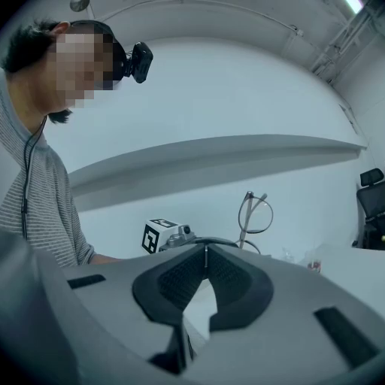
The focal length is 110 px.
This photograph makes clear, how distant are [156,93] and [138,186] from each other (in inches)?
17.18

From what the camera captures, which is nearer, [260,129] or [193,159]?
[260,129]

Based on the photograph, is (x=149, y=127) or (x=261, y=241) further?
(x=261, y=241)

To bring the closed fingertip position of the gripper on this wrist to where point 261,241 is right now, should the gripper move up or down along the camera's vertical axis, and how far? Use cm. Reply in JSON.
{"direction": "down", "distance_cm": 22.0}

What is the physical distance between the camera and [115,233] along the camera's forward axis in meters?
0.543

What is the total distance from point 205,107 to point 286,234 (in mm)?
801

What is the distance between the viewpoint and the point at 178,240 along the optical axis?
0.703 feet

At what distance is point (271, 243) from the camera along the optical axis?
516 millimetres

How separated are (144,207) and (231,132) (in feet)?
1.714

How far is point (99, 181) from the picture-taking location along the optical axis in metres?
0.558

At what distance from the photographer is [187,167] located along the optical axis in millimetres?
570

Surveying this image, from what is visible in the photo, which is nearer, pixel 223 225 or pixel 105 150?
pixel 105 150

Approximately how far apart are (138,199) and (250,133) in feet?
1.991

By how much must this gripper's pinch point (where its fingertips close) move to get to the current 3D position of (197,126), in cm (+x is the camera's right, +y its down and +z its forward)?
(1.1, -30.0, 28.7)

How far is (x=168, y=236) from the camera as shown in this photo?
21.1 cm

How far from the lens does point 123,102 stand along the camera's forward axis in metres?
0.371

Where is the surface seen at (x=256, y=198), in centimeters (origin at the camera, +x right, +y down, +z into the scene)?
(33.6, 3.1, 53.9)

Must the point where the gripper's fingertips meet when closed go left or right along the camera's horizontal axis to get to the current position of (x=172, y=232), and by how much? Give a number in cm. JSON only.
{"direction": "left", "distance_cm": 4.4}

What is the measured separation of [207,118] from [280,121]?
15.51 inches

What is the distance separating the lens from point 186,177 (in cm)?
56.6

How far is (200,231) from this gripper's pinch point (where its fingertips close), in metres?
0.457

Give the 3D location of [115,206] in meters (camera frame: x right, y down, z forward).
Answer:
(-0.407, 0.075, 0.553)

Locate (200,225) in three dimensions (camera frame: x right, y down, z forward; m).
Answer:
(0.041, 0.161, 0.544)

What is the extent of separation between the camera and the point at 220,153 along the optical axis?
0.572 meters

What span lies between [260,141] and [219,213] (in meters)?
0.418
